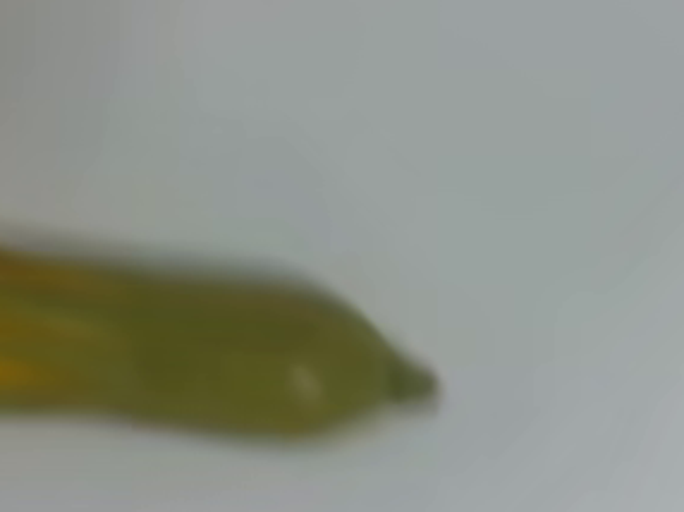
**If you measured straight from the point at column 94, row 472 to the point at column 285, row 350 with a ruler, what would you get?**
6.8 centimeters.

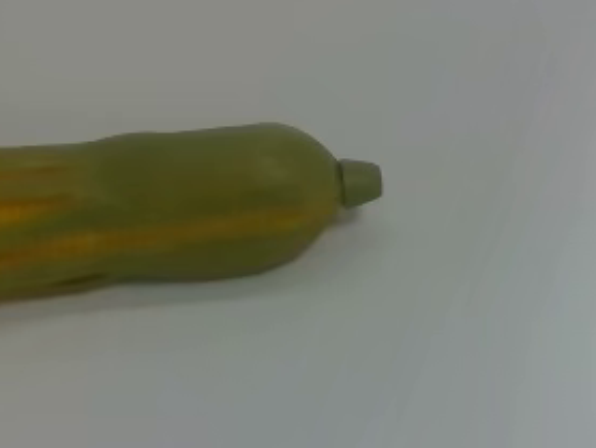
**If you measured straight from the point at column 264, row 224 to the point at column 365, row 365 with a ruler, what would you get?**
5.7 centimeters.

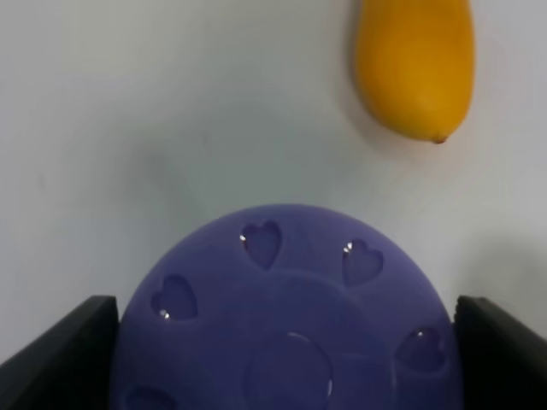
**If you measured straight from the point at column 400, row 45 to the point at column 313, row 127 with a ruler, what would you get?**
7.4 centimeters.

